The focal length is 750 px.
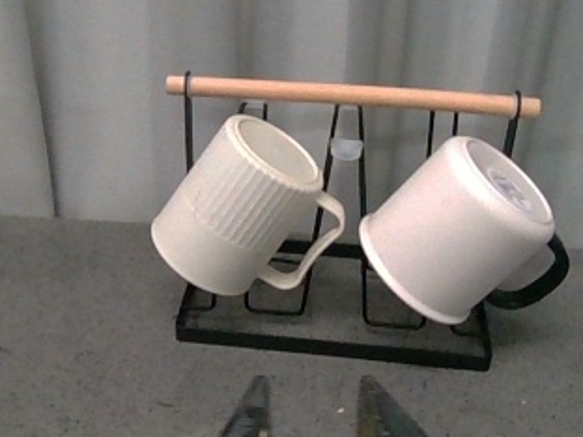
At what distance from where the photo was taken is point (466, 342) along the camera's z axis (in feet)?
1.801

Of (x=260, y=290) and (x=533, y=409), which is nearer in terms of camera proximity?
(x=533, y=409)

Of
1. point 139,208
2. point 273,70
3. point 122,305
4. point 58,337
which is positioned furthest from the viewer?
point 139,208

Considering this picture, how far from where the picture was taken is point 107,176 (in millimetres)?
677

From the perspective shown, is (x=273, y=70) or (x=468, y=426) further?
(x=273, y=70)

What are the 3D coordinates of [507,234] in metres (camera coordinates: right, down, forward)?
(0.125, 0.009, 0.443)

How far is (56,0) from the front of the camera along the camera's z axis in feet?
1.949

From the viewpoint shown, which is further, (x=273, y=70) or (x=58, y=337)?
(x=273, y=70)

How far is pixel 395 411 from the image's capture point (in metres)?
0.091

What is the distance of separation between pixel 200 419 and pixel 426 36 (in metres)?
0.362

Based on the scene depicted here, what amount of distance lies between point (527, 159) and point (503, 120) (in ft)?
0.563

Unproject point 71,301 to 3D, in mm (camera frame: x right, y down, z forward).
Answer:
(-174, 66, 577)

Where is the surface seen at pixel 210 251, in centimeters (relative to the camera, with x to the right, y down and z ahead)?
(-5.3, 2.1, 47.5)

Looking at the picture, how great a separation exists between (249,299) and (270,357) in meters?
0.066

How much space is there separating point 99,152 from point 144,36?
0.408ft

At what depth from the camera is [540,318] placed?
58.8 centimetres

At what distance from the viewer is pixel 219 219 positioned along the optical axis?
18.40 inches

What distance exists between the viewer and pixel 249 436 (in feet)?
0.275

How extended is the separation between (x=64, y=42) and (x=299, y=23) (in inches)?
7.76

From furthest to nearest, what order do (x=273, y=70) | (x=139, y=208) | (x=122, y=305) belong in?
(x=139, y=208) → (x=273, y=70) → (x=122, y=305)

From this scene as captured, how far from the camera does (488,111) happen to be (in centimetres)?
49.9

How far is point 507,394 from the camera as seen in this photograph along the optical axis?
0.511 m

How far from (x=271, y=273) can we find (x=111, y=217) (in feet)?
0.787
